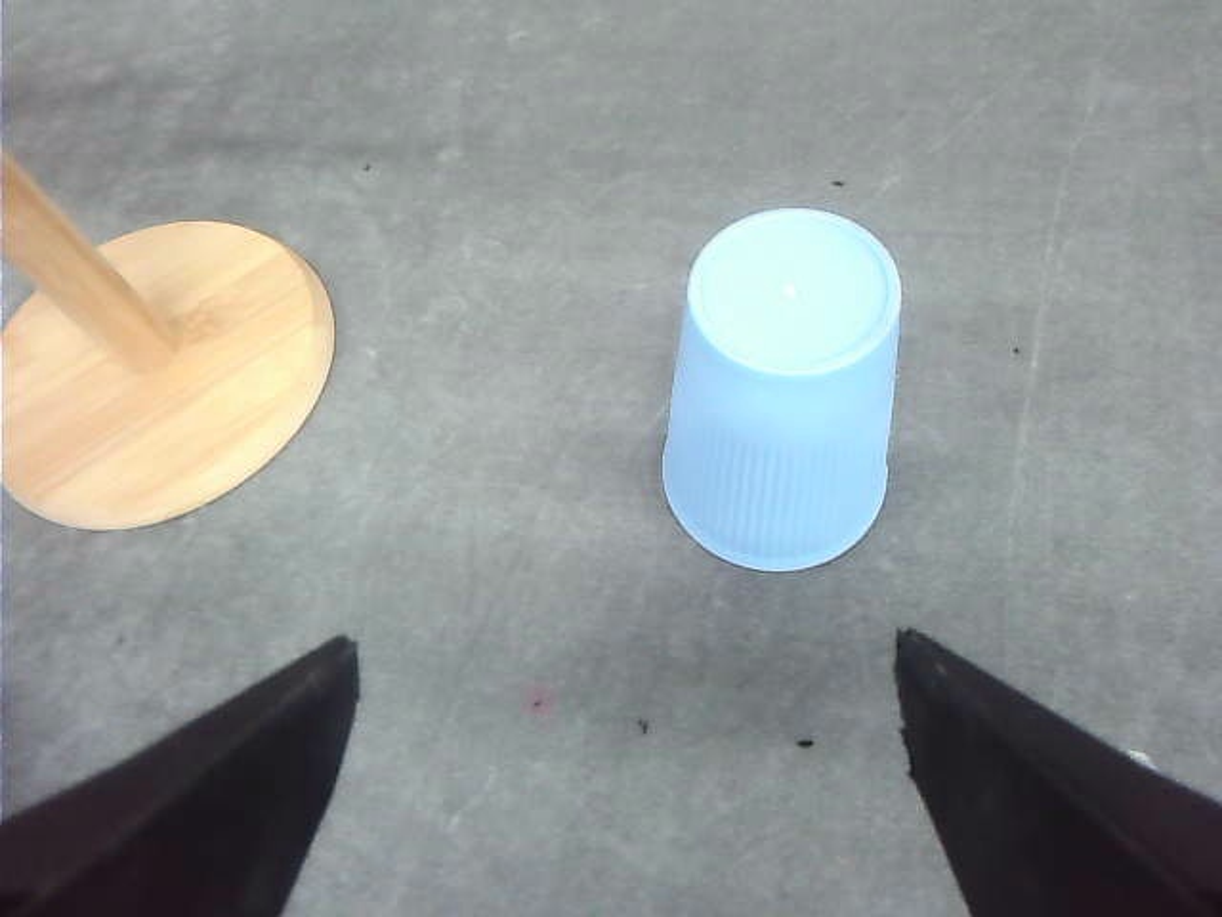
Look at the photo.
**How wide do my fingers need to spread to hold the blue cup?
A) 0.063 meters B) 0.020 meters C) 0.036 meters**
A)

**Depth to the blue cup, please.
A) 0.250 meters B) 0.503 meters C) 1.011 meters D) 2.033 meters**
A)

